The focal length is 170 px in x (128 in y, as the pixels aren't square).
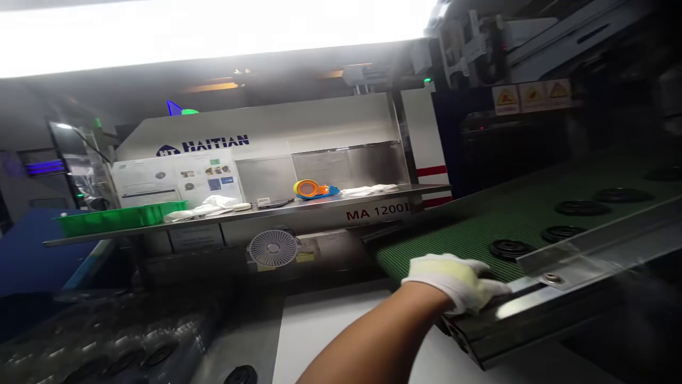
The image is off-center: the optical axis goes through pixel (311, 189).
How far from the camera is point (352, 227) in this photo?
76.2 cm

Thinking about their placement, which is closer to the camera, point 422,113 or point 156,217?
point 156,217

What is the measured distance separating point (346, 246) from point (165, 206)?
26.61 inches

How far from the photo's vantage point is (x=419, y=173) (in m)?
0.695

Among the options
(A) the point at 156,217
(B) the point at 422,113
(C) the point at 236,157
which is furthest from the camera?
(B) the point at 422,113

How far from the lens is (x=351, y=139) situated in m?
0.679

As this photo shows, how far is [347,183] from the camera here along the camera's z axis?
2.212 feet

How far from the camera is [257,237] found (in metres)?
0.534

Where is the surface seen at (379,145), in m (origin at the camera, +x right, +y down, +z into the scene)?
(0.275, -0.236, 0.678)

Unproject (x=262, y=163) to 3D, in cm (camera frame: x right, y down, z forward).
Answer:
(-19.2, -13.2, 65.0)

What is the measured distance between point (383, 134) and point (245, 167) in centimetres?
58.3

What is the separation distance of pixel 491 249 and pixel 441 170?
560mm

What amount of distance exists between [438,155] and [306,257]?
2.715 ft

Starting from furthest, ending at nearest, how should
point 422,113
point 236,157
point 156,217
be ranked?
point 422,113, point 236,157, point 156,217

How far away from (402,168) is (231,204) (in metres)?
0.682

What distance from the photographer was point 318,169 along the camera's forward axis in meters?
0.660

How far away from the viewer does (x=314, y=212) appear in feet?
2.465

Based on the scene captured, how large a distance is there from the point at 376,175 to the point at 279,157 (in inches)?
15.91

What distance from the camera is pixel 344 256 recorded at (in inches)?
26.50

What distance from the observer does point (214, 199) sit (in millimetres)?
598

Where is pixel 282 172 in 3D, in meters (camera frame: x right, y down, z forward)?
(-0.116, -0.088, 0.650)

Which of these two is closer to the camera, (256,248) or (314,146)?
(256,248)
